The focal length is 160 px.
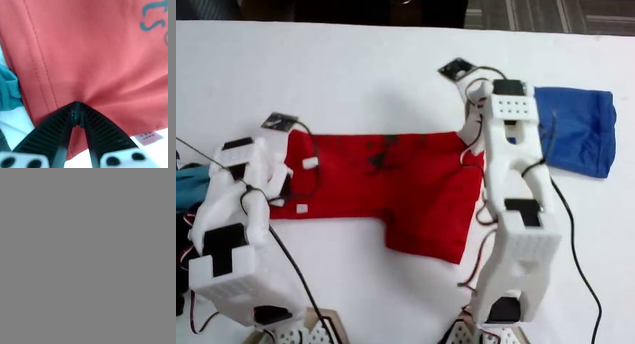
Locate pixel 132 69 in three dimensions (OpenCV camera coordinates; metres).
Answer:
(0.036, -0.010, 0.118)

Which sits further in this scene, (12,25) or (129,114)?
(129,114)

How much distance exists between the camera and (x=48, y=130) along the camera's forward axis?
0.096 meters

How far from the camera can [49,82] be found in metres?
0.110

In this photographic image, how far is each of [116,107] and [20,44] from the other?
3.38 inches

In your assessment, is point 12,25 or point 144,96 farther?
point 144,96

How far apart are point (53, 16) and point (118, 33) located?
4.3 cm

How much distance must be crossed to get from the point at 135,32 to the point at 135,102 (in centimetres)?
5.7

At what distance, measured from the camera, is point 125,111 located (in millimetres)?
136

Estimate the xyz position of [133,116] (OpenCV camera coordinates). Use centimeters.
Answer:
(4.3, 2.8, 13.9)

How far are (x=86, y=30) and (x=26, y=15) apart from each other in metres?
0.036

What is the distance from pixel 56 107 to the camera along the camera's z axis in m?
0.119

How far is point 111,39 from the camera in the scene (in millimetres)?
106

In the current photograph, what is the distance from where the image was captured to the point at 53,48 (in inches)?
4.00

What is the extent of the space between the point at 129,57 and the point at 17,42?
74 millimetres

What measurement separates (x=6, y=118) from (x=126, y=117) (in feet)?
0.313

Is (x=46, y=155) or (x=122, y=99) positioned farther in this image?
(x=122, y=99)

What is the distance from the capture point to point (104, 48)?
0.108 metres

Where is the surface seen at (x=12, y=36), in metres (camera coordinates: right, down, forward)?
(-0.042, -0.027, 0.093)

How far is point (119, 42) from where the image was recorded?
4.21 inches

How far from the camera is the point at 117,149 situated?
0.265 ft
